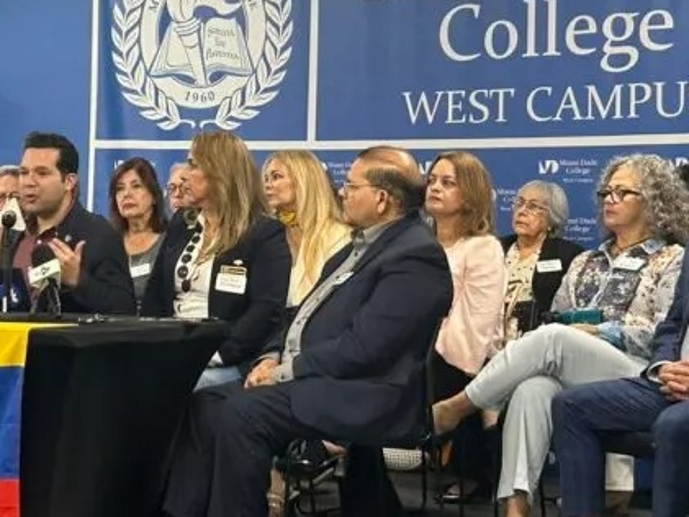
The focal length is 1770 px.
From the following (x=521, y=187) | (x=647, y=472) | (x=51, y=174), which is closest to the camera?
(x=51, y=174)

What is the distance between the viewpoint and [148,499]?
4.74 m

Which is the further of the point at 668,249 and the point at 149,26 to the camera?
the point at 149,26

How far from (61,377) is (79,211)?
0.99 m

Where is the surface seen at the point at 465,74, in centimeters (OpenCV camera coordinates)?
(51, -79, 760)

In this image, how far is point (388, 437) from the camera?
15.2ft

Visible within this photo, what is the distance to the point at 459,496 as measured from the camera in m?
5.83

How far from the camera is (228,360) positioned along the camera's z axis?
5395 millimetres

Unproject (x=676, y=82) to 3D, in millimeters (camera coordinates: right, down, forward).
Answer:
(1308, -696, 7103)

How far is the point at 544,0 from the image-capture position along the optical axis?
7.40 metres

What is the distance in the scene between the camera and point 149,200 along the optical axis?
6.43 meters

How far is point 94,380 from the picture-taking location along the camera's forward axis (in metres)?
4.42

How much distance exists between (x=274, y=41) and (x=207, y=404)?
360cm

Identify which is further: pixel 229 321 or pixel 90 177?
pixel 90 177

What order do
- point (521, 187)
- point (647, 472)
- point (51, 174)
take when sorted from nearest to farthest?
point (51, 174)
point (647, 472)
point (521, 187)

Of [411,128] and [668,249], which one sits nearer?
[668,249]

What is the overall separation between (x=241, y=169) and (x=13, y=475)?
4.96 feet

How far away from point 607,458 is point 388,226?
1042 millimetres

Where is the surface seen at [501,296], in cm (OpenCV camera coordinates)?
(52, 13, 598)

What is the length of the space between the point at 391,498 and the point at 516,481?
23.6 inches

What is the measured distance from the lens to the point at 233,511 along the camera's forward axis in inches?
179

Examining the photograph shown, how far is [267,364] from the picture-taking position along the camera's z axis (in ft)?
16.3

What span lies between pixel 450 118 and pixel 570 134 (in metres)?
0.56
